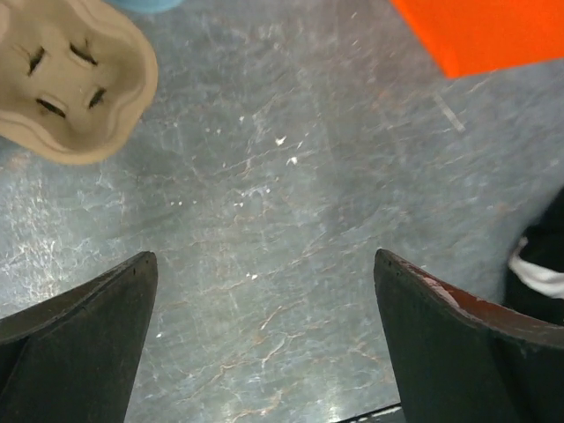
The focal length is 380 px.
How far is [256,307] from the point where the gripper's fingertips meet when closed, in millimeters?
274

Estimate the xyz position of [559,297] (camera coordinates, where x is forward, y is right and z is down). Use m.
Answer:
(0.521, 0.373, 0.116)

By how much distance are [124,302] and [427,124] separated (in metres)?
0.438

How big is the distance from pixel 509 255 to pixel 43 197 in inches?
23.63

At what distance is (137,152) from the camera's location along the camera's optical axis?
1.094 ft

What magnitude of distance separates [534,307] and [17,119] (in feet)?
2.057

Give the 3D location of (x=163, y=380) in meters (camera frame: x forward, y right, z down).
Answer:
(0.378, -0.120, 0.170)

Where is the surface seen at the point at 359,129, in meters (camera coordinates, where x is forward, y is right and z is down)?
(0.426, 0.085, -0.091)

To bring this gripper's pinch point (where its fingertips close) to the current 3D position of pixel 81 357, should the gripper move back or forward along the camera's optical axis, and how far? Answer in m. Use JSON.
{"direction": "back", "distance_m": 0.063}

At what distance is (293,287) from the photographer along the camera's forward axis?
1.389ft

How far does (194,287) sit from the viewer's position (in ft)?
1.234

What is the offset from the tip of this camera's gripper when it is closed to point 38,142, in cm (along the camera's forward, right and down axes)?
(8.6, -14.8, -6.3)

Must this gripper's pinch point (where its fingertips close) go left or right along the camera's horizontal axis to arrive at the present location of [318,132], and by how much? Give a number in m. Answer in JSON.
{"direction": "right", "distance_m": 0.045}

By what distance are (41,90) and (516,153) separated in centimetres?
57.2

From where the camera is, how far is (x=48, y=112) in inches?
10.44

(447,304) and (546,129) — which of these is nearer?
(447,304)

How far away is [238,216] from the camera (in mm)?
383

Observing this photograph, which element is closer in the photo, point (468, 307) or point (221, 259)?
point (468, 307)

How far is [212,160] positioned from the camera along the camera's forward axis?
36.4 centimetres

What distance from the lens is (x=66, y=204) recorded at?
12.46 inches

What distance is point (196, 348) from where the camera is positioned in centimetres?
38.7

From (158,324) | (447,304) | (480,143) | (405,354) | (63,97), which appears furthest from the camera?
(480,143)

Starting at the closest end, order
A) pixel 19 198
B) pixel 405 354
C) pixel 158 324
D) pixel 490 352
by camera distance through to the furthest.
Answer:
1. pixel 490 352
2. pixel 405 354
3. pixel 19 198
4. pixel 158 324

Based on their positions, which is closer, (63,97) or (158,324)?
(63,97)

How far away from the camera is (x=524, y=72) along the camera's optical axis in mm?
522

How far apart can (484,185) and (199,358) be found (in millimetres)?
426

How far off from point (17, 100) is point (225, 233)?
204 millimetres
